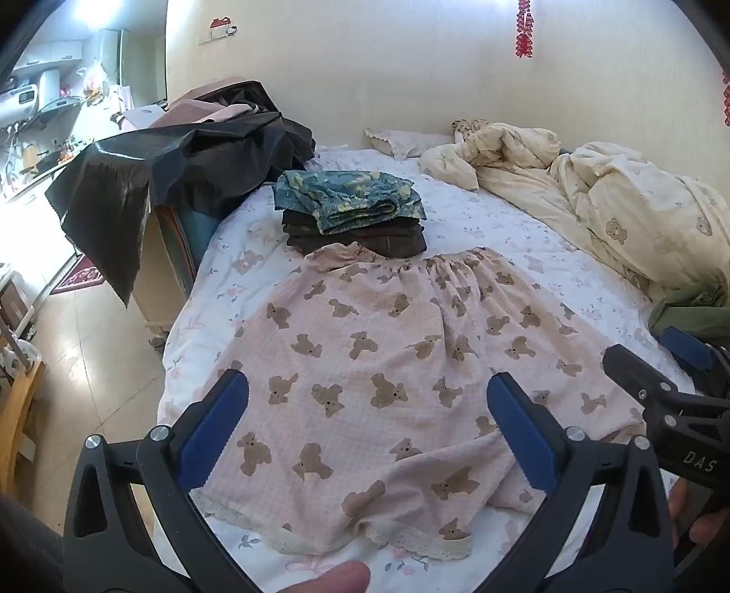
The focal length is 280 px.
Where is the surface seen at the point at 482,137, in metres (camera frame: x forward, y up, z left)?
(0.872, 0.600, -0.434)

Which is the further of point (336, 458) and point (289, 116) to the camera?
point (289, 116)

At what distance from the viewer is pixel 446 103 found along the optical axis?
1.34 metres

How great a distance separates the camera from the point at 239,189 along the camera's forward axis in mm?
602

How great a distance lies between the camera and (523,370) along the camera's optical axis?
32.9cm

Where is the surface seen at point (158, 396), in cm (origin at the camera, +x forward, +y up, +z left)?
(78.1, -37.2, 77.6)

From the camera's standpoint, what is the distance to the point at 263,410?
0.893 feet

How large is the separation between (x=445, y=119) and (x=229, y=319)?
1.64 metres

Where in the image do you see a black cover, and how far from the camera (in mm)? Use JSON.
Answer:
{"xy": [160, 169], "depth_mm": 323}

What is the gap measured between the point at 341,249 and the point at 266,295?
151 mm

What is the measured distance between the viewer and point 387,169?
1.07 meters

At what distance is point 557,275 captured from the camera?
511 mm

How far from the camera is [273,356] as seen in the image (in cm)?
32.9

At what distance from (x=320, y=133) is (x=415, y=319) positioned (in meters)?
1.38

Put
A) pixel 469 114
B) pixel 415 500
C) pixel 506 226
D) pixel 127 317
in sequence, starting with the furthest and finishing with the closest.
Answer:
pixel 469 114, pixel 127 317, pixel 506 226, pixel 415 500

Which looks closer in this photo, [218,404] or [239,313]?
[218,404]

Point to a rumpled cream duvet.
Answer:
[616, 205]

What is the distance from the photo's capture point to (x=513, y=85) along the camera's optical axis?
1.24 m

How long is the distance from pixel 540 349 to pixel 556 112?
60.87 inches
